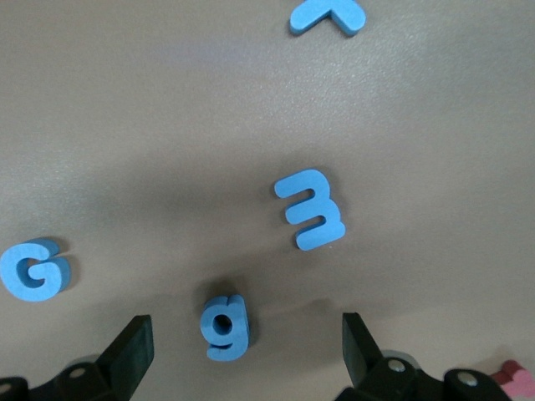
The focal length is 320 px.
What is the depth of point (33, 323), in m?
0.17
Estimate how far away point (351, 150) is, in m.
0.15
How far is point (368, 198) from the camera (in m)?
0.15
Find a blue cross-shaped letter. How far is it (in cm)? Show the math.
Position in the image: (346, 12)
Opposite edges: (290, 17), (365, 17)
Size in the image = 365 - 290 = 75 px
Actual size ≈ 3.1 cm
Depth = focal length * actual size / size in the image = 320 * 3.1 / 75 = 13.2 cm
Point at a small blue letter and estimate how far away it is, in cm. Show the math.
Position in the image: (223, 319)
Opposite edges: (221, 297), (229, 360)
Size in the image = sqrt((229 - 221)^2 + (360 - 297)^2) = 64 px
Actual size ≈ 3.4 cm
Depth = focal length * actual size / size in the image = 320 * 3.4 / 64 = 17.0 cm
